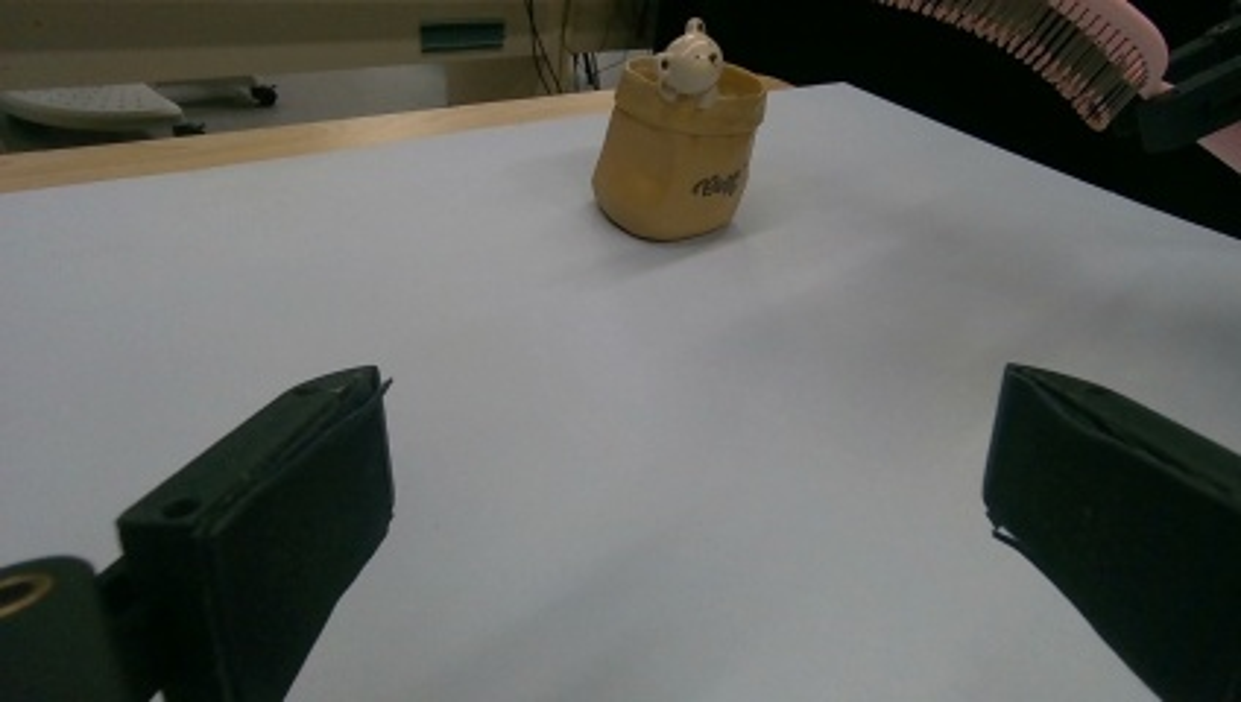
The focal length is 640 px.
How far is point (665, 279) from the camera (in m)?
0.315
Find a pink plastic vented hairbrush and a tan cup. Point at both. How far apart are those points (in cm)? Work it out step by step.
Pink plastic vented hairbrush: pixel (1087, 42), depth: about 24.1 cm
Tan cup: pixel (668, 179), depth: about 31.6 cm
Difference across the image: about 15.8 cm
Depth difference = 31.6 - 24.1 = 7.5 cm
Distance = sqrt(difference across the image^2 + depth difference^2) = sqrt(15.8^2 + 7.5^2) = 17.5 cm
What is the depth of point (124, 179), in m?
0.313
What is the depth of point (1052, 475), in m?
0.079
